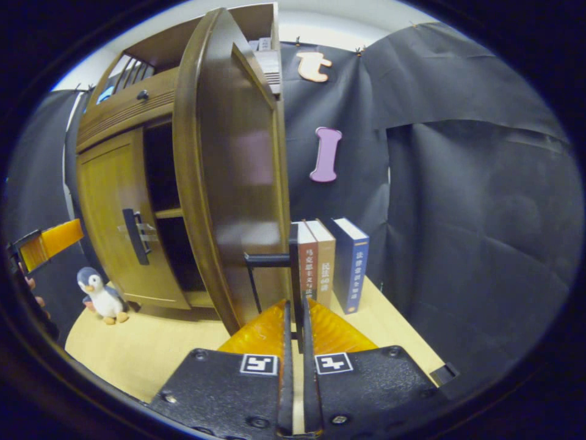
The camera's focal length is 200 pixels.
distance from camera to the surface at [389, 349] - 2.3 inches.
distance camera to the surface at [330, 264] - 17.8 inches.
spatial distance the surface at [344, 307] to the surface at [389, 349] - 20.4 inches.
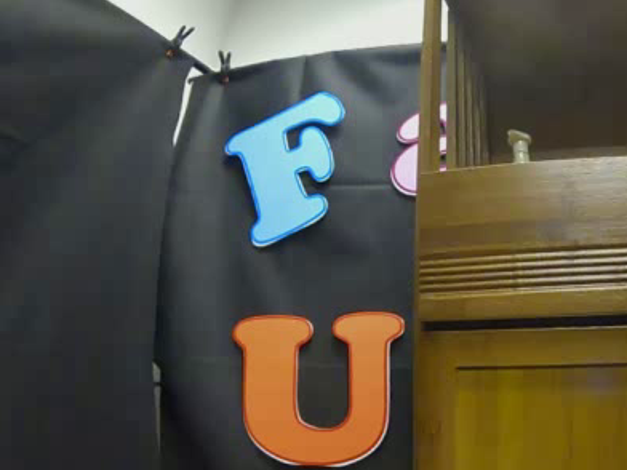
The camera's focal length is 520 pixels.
distance from camera to the surface at [136, 437] - 29.4 inches.
distance camera to the surface at [565, 85] - 29.5 inches.
spatial distance the surface at [304, 18] to the surface at [349, 135] - 41.0 inches.
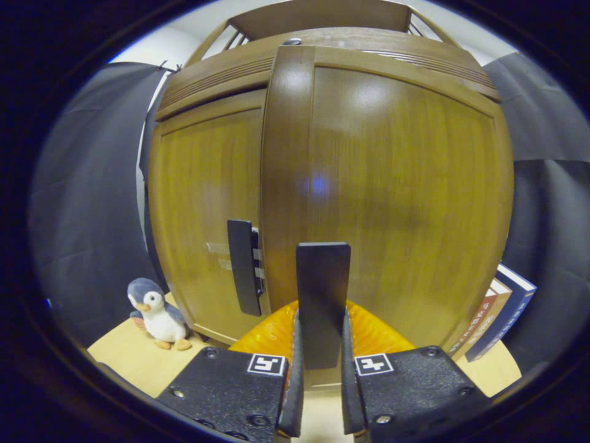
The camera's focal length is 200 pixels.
distance from camera to the surface at [175, 328] - 14.7 inches.
distance camera to the surface at [200, 269] - 11.2 inches.
spatial distance the surface at [176, 330] to the surface at [243, 171] - 19.2 inches.
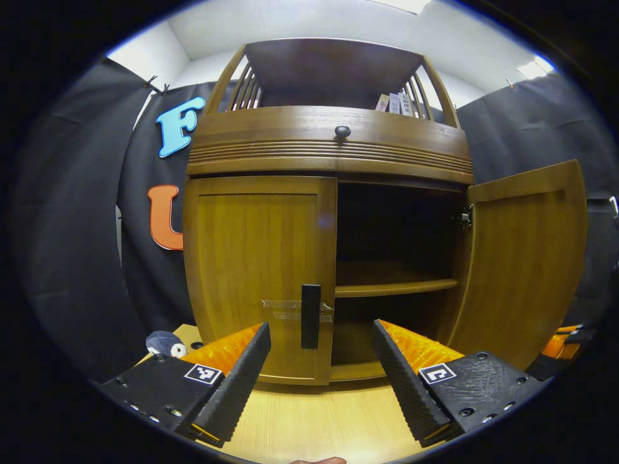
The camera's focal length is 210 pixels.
distance from camera to the surface at [236, 280] - 12.9 inches.
distance camera to the surface at [259, 287] - 13.1 inches.
spatial distance the surface at [245, 139] to the surface at [463, 161] - 16.1 inches.
